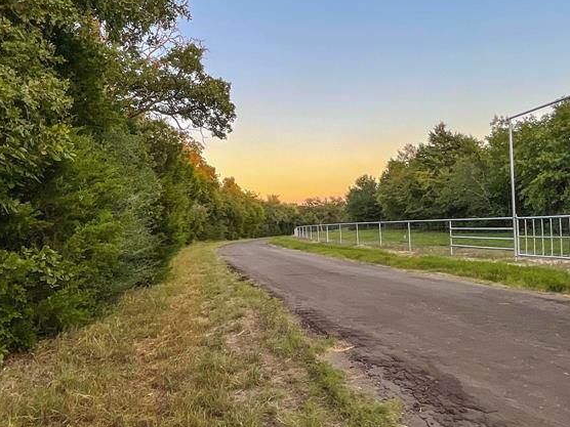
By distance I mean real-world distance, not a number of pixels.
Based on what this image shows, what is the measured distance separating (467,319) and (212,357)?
11.0 feet

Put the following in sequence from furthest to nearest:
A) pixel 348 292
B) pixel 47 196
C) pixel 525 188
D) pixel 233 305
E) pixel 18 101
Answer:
1. pixel 525 188
2. pixel 348 292
3. pixel 233 305
4. pixel 47 196
5. pixel 18 101

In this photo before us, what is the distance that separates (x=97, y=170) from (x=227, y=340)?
2.50 meters

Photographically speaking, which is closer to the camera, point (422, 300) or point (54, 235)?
point (54, 235)

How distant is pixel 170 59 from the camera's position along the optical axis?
11967 mm

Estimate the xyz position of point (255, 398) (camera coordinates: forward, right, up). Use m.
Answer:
(3.01, -0.22, -1.32)

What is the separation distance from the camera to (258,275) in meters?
11.1

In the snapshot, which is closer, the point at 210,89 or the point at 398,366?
the point at 398,366

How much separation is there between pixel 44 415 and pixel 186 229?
13.0 metres

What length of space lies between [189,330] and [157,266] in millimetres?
4545

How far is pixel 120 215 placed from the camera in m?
6.08

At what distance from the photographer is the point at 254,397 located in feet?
9.94

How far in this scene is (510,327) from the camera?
504cm

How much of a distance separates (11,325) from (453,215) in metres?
30.3

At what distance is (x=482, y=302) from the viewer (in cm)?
653

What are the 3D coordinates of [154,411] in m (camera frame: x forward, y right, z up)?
(2.79, -0.89, -1.33)

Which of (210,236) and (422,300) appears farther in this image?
(210,236)

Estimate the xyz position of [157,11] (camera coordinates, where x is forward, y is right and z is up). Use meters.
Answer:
(6.88, -2.12, 3.31)

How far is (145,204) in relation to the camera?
24.5ft

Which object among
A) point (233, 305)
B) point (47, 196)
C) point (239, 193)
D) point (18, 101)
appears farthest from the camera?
point (239, 193)

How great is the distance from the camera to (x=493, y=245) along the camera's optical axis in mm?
14357

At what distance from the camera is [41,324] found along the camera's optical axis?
4.17 m

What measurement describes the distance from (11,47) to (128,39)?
6301 millimetres
